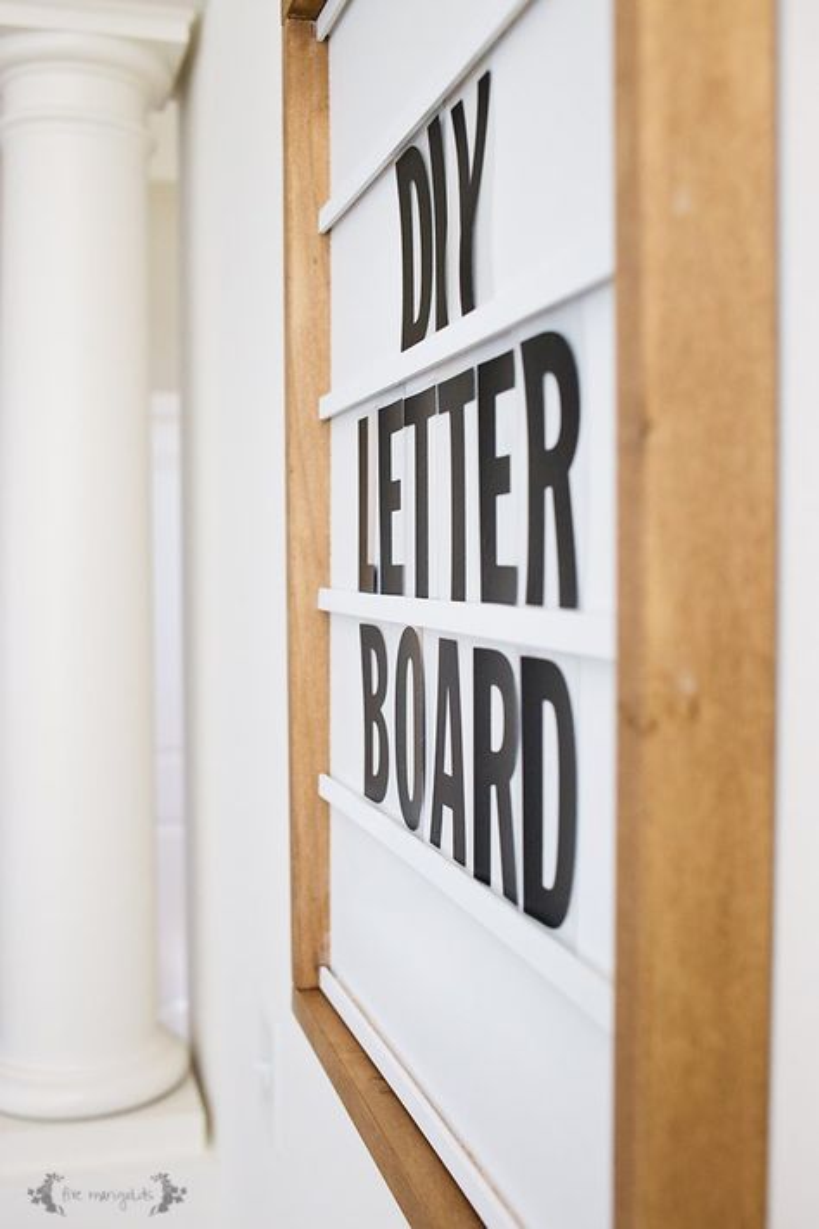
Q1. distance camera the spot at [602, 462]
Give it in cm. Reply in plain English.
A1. It's about 93.3 centimetres away.

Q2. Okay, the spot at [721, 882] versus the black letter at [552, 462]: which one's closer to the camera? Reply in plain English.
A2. The spot at [721, 882] is nearer the lens.

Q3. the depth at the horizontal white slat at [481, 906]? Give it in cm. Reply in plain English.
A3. The horizontal white slat at [481, 906] sits about 107.6 centimetres away.

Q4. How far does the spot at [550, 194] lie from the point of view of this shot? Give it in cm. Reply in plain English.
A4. 98.8 centimetres from the camera.

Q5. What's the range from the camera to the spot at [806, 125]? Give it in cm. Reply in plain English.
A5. 83.9 centimetres, roughly.

